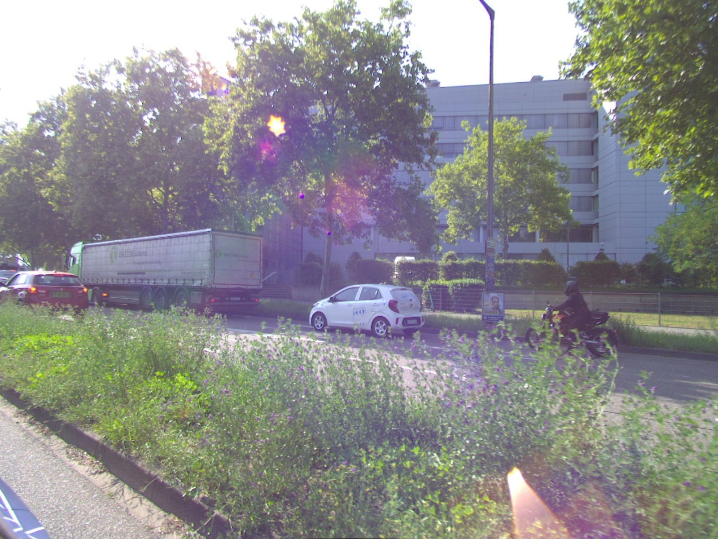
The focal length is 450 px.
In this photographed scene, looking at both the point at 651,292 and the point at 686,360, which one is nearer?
the point at 686,360

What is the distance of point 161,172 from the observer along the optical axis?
2447 cm

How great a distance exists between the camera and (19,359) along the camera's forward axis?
6.69 meters

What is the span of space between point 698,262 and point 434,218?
15.2 meters

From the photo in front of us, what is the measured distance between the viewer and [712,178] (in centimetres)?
1282

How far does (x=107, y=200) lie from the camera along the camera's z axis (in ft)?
98.5

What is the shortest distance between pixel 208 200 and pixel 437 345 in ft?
67.3

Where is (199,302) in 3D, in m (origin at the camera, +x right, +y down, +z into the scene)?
(-6.39, 1.29, 17.91)

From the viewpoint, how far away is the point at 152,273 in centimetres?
2028

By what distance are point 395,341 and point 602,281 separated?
2328cm

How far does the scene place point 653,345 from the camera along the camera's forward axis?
10563mm

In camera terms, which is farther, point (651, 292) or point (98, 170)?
point (651, 292)

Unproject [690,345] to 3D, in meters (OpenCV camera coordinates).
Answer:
(7.46, 1.65, 10.17)

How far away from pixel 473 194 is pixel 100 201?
28.3 m

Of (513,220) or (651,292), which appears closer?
(651,292)

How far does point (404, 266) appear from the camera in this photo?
30.5 m

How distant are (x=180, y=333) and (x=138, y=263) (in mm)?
11050

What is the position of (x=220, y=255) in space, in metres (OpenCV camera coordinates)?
(-5.58, -0.55, 17.89)

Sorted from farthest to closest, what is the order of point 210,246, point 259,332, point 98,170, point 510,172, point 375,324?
point 510,172 > point 98,170 > point 210,246 > point 259,332 > point 375,324

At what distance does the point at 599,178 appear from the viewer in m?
57.8

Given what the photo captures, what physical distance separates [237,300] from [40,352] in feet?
38.6

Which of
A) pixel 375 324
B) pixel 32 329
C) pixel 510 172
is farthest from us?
pixel 510 172

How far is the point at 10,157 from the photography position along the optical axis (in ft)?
120
